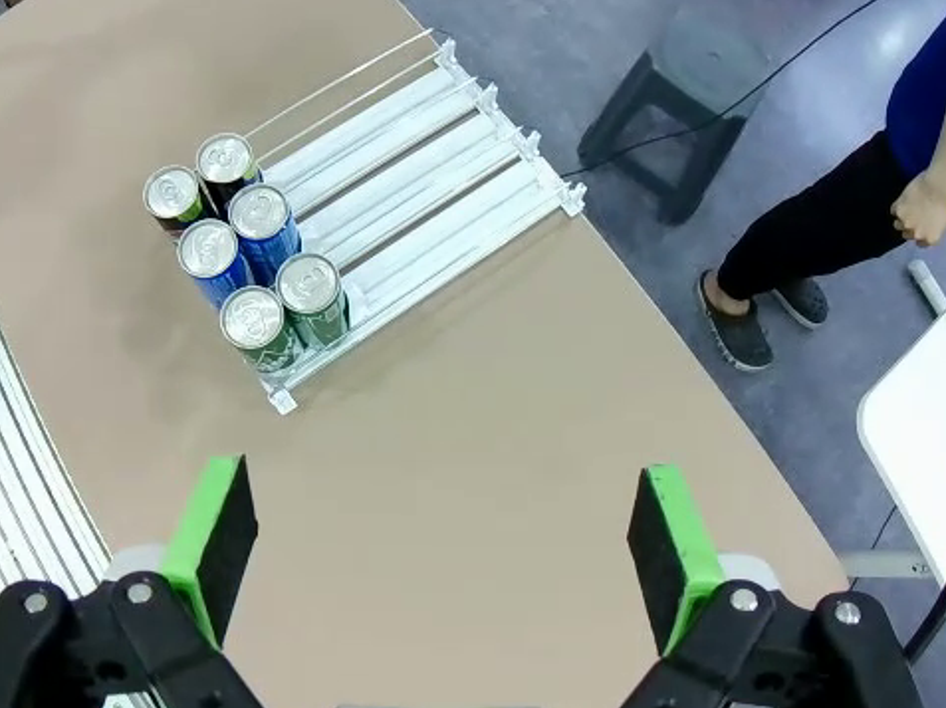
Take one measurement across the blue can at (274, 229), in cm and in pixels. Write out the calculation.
Actual size ≈ 4.8 cm
Edges: (240, 243), (294, 222)
Apparent size = √((294 − 240)² + (243 − 222)²) = 58 px
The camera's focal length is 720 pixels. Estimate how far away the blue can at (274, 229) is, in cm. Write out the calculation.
Distance = focal length × actual size / apparent size = 720 × 4.8 / 58 = 59.6 cm
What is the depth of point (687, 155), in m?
1.760
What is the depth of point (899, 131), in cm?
86.7
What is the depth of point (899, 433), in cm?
68.9
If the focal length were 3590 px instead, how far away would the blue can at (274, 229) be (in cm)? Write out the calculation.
Distance = focal length × actual size / apparent size = 3590 × 4.8 / 58 = 297.1 cm
